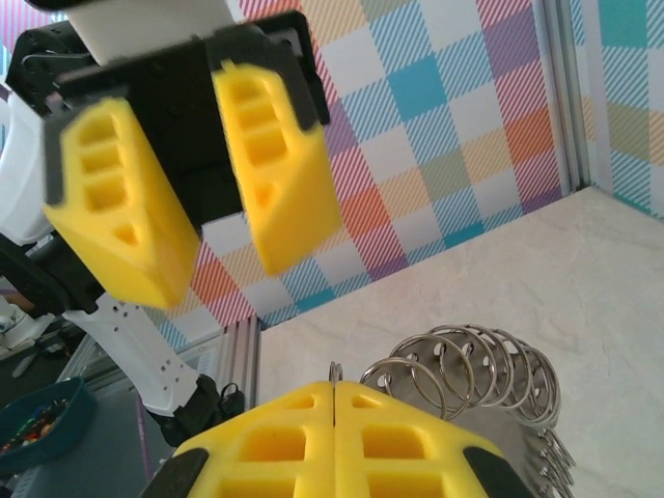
Question: How much more remote from the camera is point (513, 26) than point (53, 157) in millimetres? Digits only.
Answer: 568

Question: Compare point (157, 79) with point (582, 100): which one is closer to the camera?
Answer: point (157, 79)

Question: Estimate the distance from the camera to point (92, 112). (Unit: millimetres) Digits only.
Answer: 120

Question: Checking: how far is point (421, 140) from my camera right now in millimetres? Digits only.
Answer: 757

Question: Work out how far point (582, 100) is from point (157, 79). (Unit: millimetres) Digits only.
Answer: 803

Question: From this vantage point, how far off is point (493, 122) in millimetres? Digits only.
Answer: 756

Question: how far apart point (513, 26) and point (92, 112)
(Unit: millimetres) Digits only.
Answer: 757

